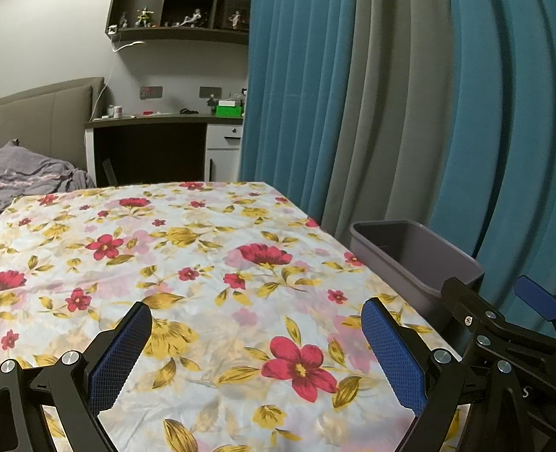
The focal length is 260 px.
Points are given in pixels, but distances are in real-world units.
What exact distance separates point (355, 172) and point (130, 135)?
145.2 cm

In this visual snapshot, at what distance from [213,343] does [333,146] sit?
24.38 inches

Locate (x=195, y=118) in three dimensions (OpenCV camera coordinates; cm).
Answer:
(-44.8, -60.4, 131.1)

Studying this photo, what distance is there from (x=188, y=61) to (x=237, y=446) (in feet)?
6.90

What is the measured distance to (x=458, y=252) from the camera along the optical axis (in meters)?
0.45

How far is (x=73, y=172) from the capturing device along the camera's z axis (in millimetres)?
1102

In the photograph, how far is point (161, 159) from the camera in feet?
4.99

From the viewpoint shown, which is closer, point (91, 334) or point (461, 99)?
point (91, 334)

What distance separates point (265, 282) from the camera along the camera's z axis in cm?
35.3

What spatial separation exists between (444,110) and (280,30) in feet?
2.78

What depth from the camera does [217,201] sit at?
603mm

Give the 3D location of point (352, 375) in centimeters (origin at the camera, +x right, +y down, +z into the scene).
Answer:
(7.9, 15.1, 22.6)

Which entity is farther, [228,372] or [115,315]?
[115,315]

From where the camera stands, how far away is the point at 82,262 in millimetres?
311

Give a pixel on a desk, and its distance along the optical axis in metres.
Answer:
(158, 143), 1.469 metres

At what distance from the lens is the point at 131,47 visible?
4.359 feet

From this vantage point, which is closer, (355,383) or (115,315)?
(355,383)

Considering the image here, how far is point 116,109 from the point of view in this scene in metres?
1.20
